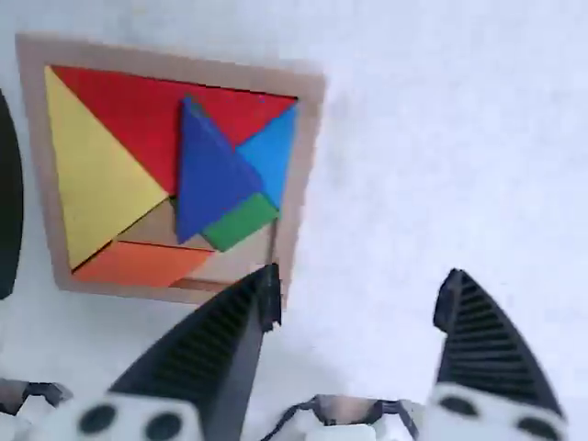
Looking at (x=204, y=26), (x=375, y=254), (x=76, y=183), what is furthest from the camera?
(x=375, y=254)

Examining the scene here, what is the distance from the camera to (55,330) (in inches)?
9.19

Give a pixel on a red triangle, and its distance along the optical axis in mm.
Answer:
(120, 107), 161 mm

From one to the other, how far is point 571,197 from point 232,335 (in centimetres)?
16.8

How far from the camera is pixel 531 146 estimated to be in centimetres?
17.6

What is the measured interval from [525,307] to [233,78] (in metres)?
0.18

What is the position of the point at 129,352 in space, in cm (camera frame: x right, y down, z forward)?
(-10.3, 7.7, 24.3)

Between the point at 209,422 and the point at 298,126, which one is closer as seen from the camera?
the point at 209,422

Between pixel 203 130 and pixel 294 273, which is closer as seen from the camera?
pixel 203 130

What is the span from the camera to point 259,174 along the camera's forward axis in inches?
6.86

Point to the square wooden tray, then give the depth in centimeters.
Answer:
(305, 156), 17.1 centimeters

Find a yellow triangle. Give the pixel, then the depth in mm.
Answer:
(87, 184), 177 mm

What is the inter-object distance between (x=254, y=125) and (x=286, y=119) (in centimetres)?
1.3

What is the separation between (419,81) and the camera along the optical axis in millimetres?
163

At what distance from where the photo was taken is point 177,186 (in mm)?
176

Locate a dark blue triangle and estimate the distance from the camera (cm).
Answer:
(209,179), 16.7 cm

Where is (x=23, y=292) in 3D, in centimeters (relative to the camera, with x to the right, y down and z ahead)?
(-14.9, 3.8, 22.0)

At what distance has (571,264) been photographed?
205mm

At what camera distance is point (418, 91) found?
16.5cm

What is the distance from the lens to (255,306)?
112mm

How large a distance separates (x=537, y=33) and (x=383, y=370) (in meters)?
0.19
